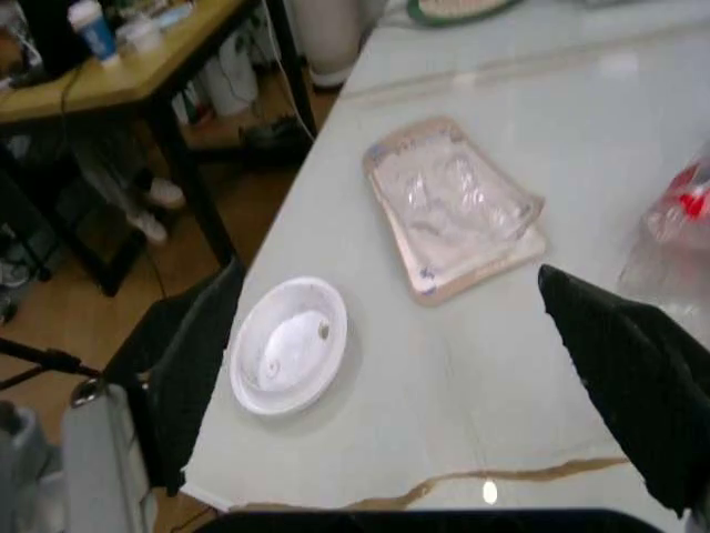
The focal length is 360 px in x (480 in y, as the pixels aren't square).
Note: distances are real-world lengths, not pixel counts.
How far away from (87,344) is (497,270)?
6.097ft

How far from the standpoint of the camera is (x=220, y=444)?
25.8 centimetres

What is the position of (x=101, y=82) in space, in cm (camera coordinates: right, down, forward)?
(-72.5, -40.0, 102.1)

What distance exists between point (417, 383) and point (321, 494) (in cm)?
8.3

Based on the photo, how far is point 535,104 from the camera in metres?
0.387

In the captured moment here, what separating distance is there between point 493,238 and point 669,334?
0.226 meters

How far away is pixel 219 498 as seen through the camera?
0.237 metres

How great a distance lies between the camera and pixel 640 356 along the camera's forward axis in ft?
0.264

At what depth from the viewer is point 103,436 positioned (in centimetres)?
6.5

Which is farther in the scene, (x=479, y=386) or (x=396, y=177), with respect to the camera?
(x=396, y=177)

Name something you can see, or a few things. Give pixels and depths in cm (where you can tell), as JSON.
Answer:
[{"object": "red-labelled bottle", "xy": [677, 222], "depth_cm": 23.7}, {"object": "clear plastic tray", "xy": [454, 212]}, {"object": "white round lid", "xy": [288, 360], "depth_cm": 28.4}]

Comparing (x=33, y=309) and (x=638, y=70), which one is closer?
(x=638, y=70)

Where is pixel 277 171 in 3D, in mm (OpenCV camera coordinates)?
(-412, -397, 1964)

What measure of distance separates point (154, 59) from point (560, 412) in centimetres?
116.2

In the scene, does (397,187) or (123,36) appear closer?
(397,187)

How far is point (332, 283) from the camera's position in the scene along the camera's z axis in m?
0.319

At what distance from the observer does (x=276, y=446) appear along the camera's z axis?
0.246 metres

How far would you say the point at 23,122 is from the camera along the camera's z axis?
1148mm
